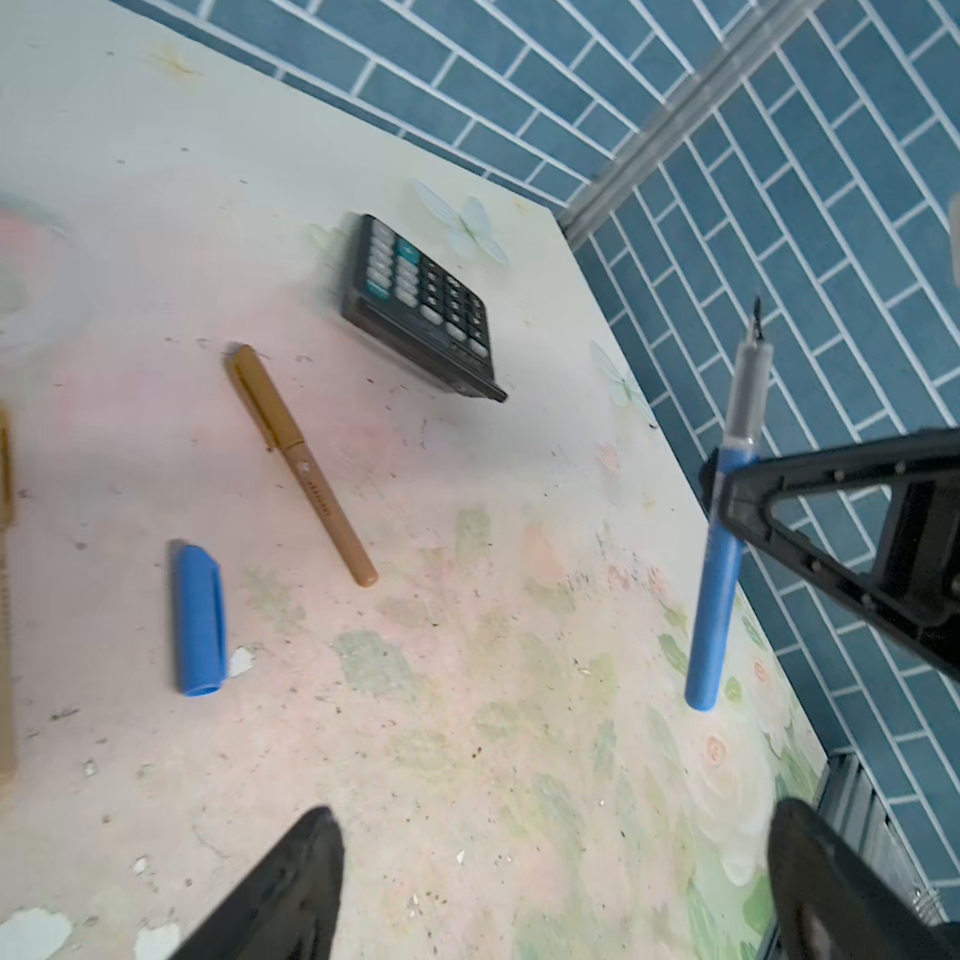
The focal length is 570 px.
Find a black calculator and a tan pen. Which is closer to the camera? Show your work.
Black calculator: pixel (411, 304), depth ≈ 40.9 cm
Tan pen: pixel (251, 379), depth ≈ 30.7 cm
Compare the depths: 30.7 < 40.9
Closer: tan pen
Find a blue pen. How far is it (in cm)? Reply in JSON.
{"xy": [742, 426], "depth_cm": 15.6}
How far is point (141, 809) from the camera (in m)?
0.208
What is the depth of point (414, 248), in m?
0.462
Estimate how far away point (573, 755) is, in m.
0.368
